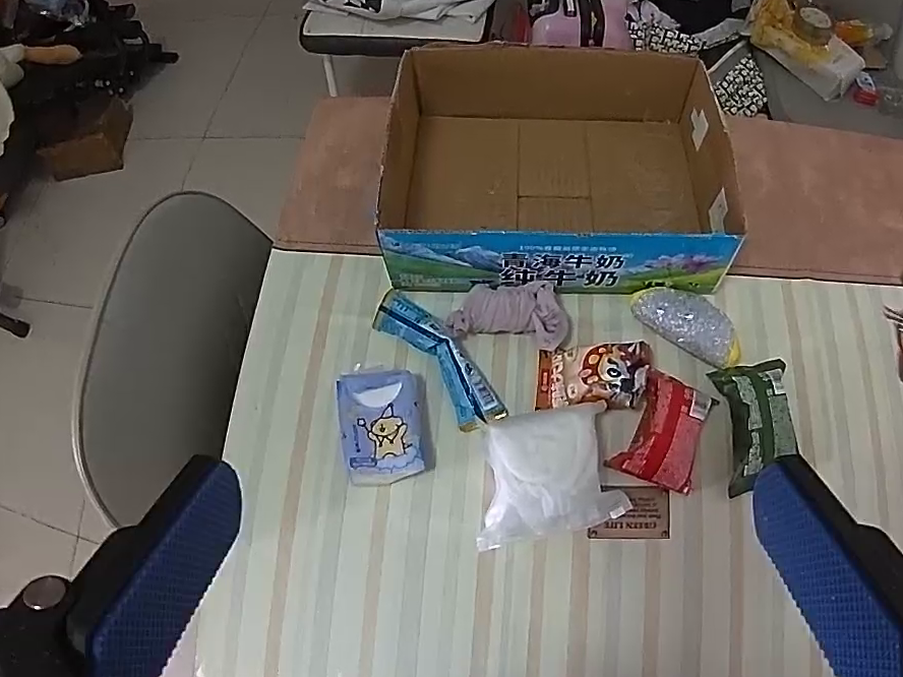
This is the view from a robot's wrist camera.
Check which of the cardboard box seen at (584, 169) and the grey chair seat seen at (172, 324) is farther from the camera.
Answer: In terms of distance to the camera, between the cardboard box seen at (584, 169) and the grey chair seat seen at (172, 324) the larger belongs to the cardboard box.
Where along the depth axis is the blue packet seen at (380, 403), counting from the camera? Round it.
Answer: In this image, the depth of the blue packet seen at (380, 403) is roughly 52 centimetres.
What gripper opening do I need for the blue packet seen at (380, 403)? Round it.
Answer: The blue packet seen at (380, 403) measures 7 centimetres across.
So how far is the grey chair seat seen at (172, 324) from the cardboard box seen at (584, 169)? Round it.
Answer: The Euclidean distance from the grey chair seat seen at (172, 324) to the cardboard box seen at (584, 169) measures 45 centimetres.
